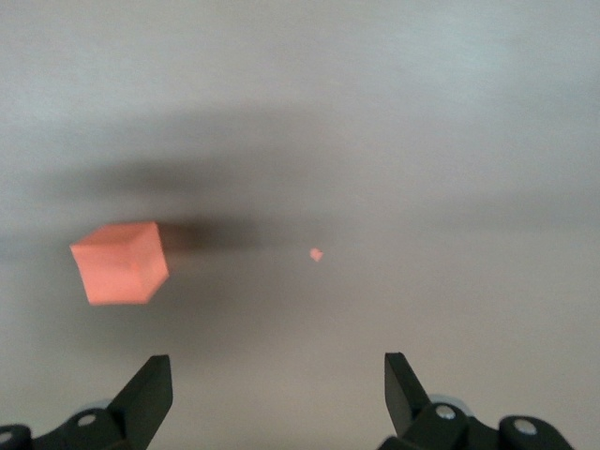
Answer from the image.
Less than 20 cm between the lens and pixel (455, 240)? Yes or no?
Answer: No.
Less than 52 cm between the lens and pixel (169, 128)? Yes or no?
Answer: Yes.
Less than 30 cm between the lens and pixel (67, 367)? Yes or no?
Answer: No.
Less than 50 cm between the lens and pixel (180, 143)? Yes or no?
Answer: Yes.
